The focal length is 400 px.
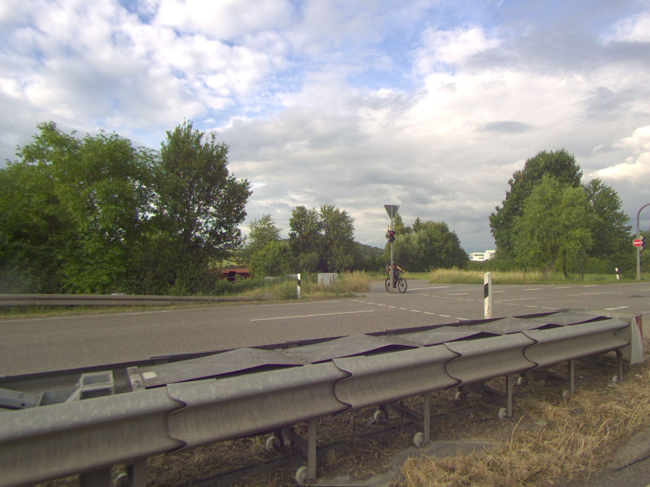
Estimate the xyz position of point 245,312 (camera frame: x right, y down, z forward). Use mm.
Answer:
(-2254, 1874, 11298)

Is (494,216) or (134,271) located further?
(494,216)

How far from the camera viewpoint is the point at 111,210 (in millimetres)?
14474

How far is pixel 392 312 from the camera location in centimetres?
1096

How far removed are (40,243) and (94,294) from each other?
4.30 meters

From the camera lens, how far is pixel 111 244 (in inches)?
644

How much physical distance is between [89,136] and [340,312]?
11.8m

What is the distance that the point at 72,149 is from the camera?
1461 centimetres

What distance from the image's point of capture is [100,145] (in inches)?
553

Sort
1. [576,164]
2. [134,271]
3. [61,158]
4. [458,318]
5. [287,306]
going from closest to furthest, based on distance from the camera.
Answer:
1. [458,318]
2. [287,306]
3. [61,158]
4. [134,271]
5. [576,164]

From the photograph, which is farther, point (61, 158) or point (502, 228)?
point (502, 228)

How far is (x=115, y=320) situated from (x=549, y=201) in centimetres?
3476

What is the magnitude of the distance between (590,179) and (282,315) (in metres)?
37.9

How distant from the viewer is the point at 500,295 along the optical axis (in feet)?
51.8

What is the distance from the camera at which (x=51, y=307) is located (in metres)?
12.1

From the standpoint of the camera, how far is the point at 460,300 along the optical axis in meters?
13.8

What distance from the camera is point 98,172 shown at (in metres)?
15.0

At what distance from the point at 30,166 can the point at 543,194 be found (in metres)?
34.6

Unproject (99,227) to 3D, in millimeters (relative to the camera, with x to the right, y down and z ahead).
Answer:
(-9099, -601, 16218)

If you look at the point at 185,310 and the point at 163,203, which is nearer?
the point at 185,310

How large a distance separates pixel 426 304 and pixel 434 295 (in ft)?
12.8

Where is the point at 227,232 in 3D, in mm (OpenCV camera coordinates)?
(-4421, -486, 18093)

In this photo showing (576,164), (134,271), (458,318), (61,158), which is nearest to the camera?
(458,318)
